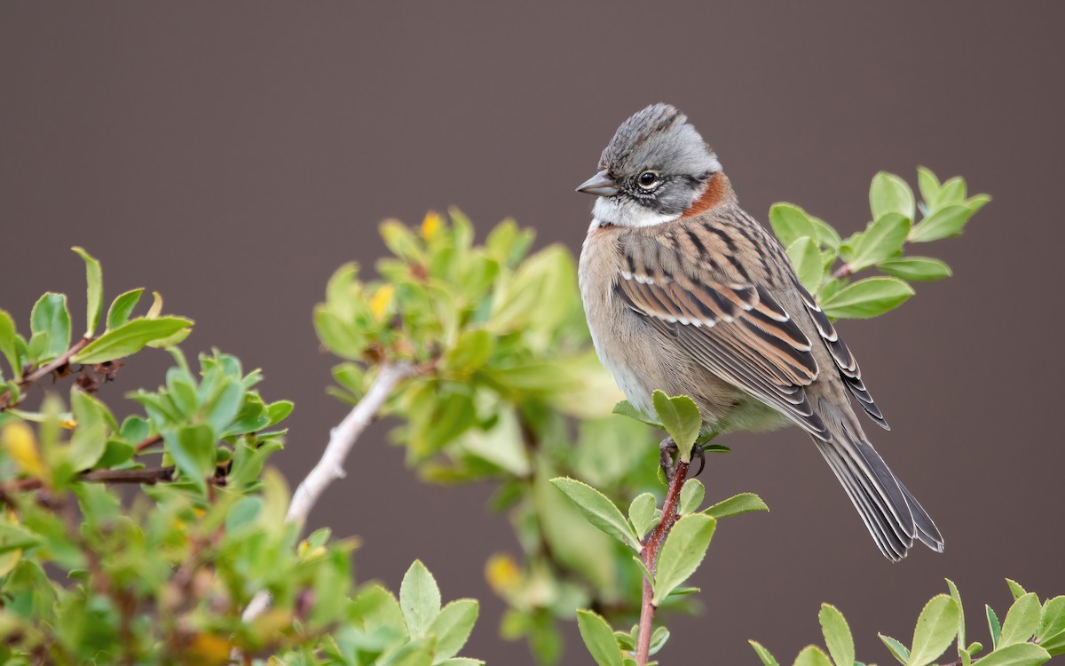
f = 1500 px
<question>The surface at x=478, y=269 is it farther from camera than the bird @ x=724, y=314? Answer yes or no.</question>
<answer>no</answer>
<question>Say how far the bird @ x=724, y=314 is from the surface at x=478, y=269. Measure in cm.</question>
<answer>11.9 cm</answer>
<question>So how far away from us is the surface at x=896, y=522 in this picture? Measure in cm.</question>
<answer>The depth is 35.2 cm.</answer>
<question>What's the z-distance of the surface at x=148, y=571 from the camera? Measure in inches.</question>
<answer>Estimated at 8.4 in.</answer>
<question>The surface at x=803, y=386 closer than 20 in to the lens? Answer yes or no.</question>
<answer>yes</answer>
